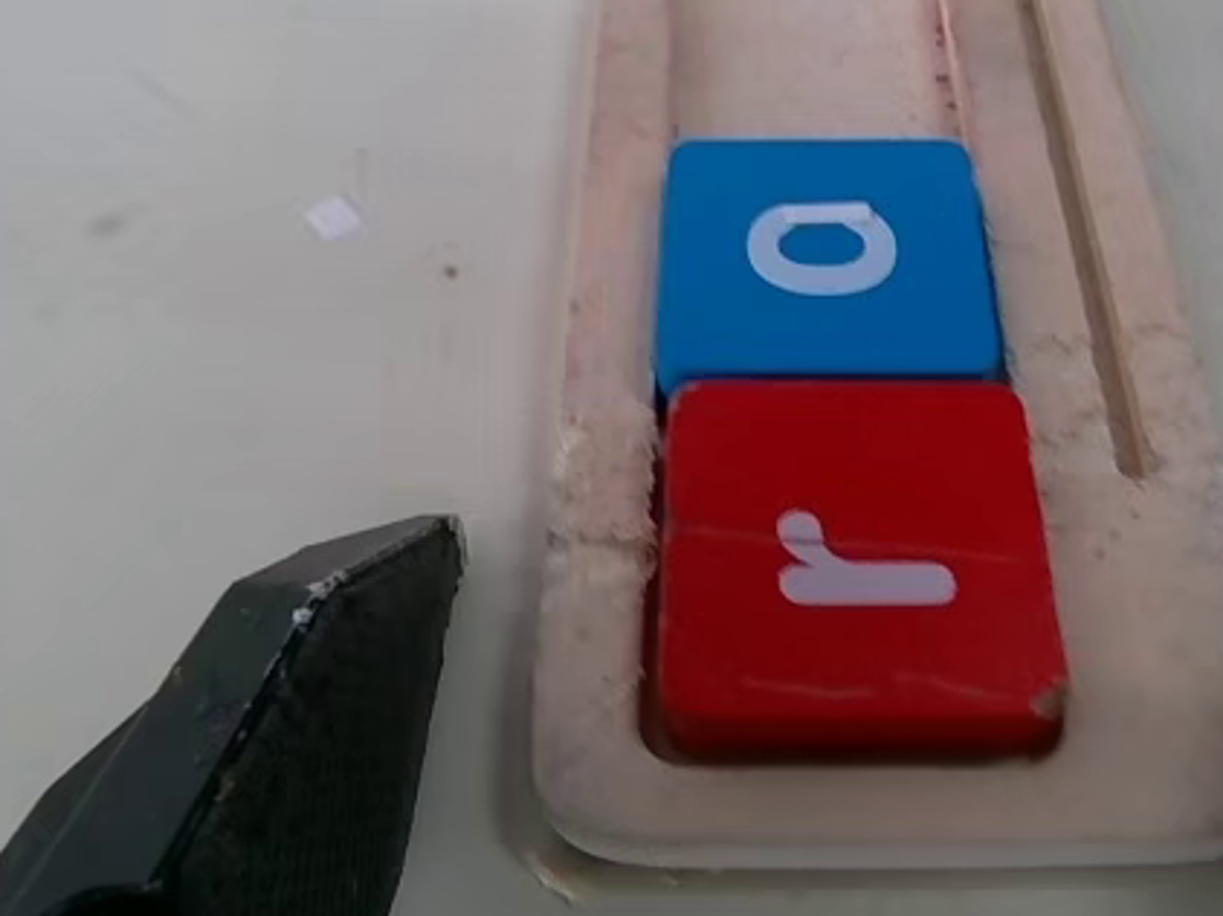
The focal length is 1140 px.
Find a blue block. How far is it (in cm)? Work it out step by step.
Pixel: (818, 256)
Edge pixels: (663, 267), (987, 253)
Size in the image = √((987 - 663)² + (267 - 253)²) = 324 px
Actual size ≈ 3.0 cm
Depth = focal length · actual size / size in the image = 1140 · 3.0 / 324 = 10.6 cm
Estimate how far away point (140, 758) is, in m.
0.062
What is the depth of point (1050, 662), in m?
0.084
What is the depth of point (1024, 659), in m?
0.084
